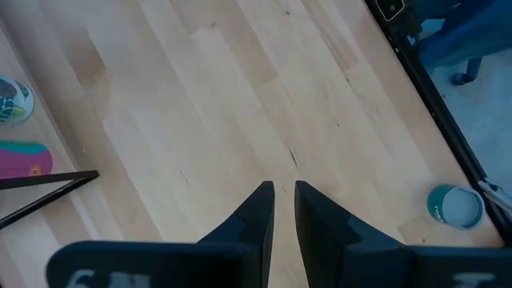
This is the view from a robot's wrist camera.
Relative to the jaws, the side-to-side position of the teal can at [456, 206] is 286 mm right.
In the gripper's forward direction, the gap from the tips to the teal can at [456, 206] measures 235 mm.
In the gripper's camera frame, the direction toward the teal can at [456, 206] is down.
